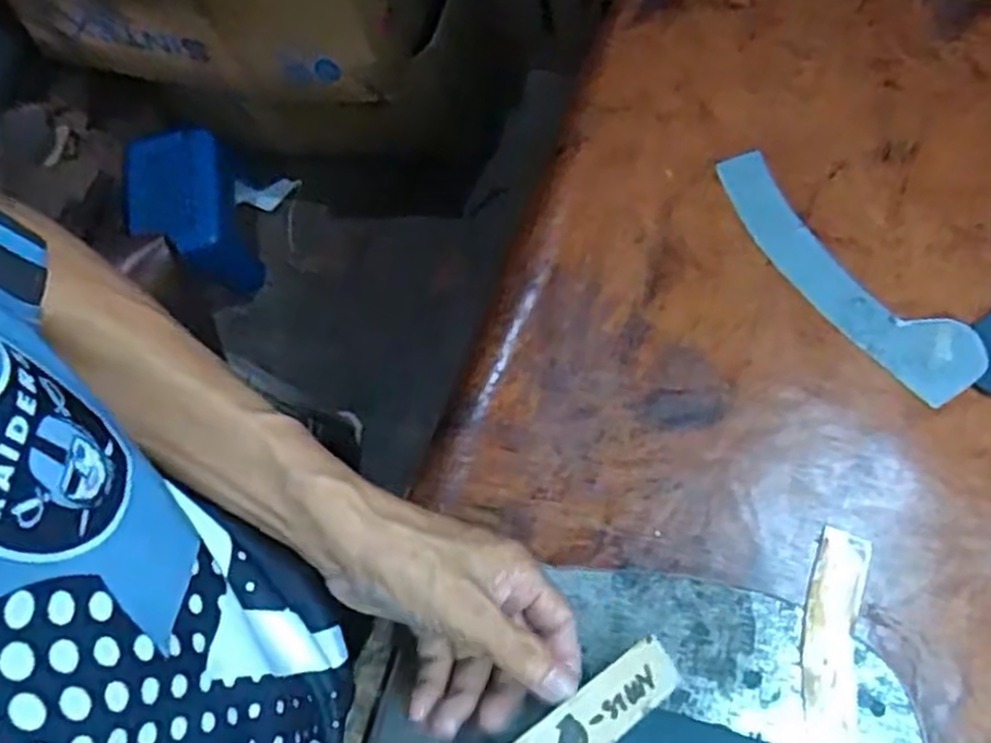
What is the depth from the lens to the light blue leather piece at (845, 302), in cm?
50.0
